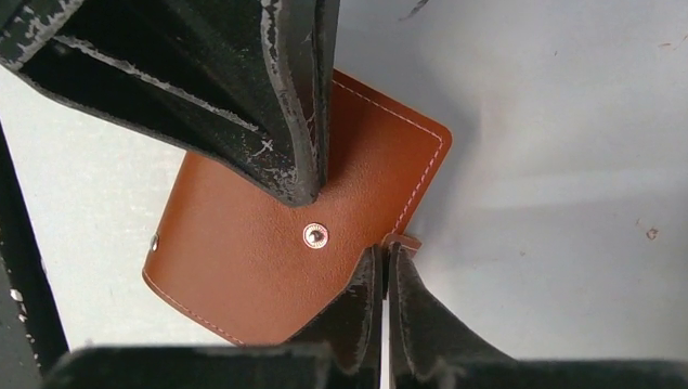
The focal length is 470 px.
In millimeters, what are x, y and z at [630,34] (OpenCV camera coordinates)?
(93, -53, 144)

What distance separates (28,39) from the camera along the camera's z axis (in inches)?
3.58

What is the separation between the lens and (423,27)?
157 mm

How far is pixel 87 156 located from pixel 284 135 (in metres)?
0.116

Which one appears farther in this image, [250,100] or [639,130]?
[639,130]

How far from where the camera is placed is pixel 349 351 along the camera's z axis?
0.072 m

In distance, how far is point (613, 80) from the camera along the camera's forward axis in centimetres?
14.8

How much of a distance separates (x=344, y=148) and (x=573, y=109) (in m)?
0.080

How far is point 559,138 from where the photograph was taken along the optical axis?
0.157 metres

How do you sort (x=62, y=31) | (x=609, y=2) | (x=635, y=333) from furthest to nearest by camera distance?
(x=635, y=333), (x=609, y=2), (x=62, y=31)

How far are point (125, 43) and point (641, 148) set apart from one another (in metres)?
0.157

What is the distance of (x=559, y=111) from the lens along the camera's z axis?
154mm

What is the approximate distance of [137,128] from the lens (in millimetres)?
120

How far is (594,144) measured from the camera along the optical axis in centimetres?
15.5

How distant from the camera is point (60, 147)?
196 millimetres

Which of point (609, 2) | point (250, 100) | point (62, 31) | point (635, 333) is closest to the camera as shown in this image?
point (62, 31)

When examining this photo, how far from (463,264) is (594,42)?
0.090m

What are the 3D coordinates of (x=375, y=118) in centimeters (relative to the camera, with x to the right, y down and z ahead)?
(1.0, -2.3, 14.6)

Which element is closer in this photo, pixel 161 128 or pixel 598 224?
pixel 161 128

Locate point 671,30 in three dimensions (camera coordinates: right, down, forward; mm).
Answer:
(106, -53, 141)

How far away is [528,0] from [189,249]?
142mm

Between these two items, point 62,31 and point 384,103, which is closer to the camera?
point 62,31

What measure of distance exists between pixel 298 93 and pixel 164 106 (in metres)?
0.043
